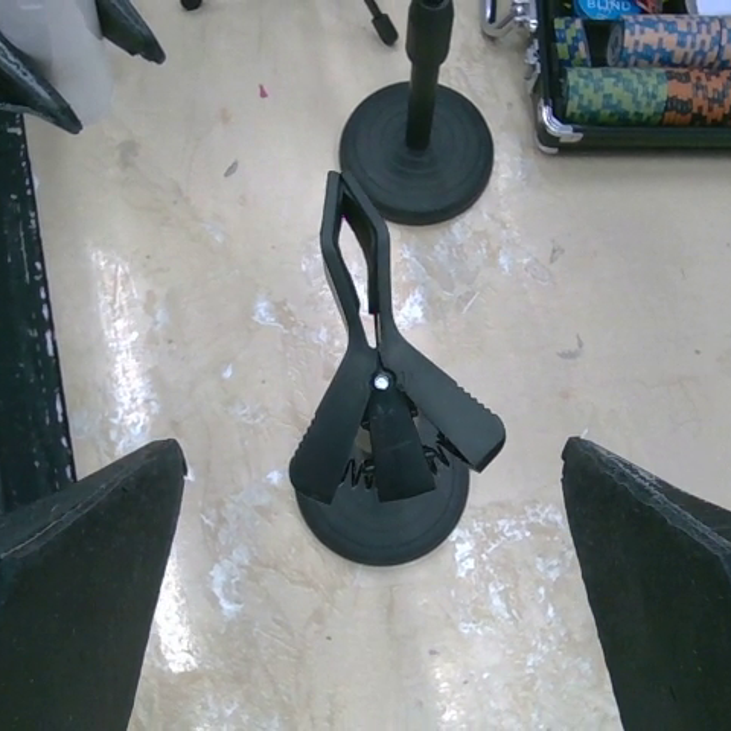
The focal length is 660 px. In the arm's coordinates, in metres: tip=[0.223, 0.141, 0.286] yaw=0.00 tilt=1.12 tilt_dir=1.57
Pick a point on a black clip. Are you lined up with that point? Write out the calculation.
Black clip: pixel (389, 387)
Going straight down, the gripper lands at: (367, 496)
Error right in the picture ≈ 0.005 m
Error up in the picture ≈ 0.024 m
Picture right, in the arm's axes = (cos(yaw), sin(yaw)) = (cos(0.00), sin(0.00)) = (1.000, 0.000)
Picture up, in the arm's axes = (-sin(yaw), cos(yaw)) = (0.000, 1.000)
Move = error right · picture right + error up · picture up = 0.005 · (1.000, 0.000) + 0.024 · (0.000, 1.000) = (0.005, 0.024) m
Goal = tip + move = (0.223, 0.141) + (0.005, 0.024) = (0.228, 0.165) m
Length of the move = √(0.005² + 0.024²) = 0.025 m
Lined up (within 0.02 m)? 0.025 ≥ 0.02, so no
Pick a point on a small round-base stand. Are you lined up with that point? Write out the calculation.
Small round-base stand: pixel (379, 533)
Going straight down, the gripper lands at: (367, 496)
Error right in the picture ≈ 0.007 m
Error up in the picture ≈ 0.011 m (as if seen from straight overhead; perspective puts the point's pixel below the landing spot)
Picture right, in the arm's axes = (cos(yaw), sin(yaw)) = (cos(0.00), sin(0.00)) = (1.000, 0.000)
Picture up, in the arm's axes = (-sin(yaw), cos(yaw)) = (0.000, 1.000)
Move = error right · picture right + error up · picture up = 0.007 · (1.000, 0.000) + 0.011 · (0.000, 1.000) = (0.007, 0.011) m
Goal = tip + move = (0.223, 0.141) + (0.007, 0.011) = (0.230, 0.152) m
Length of the move = √(0.007² + 0.011²) = 0.013 m
Lined up (within 0.02 m)? 0.013 < 0.02, so yes
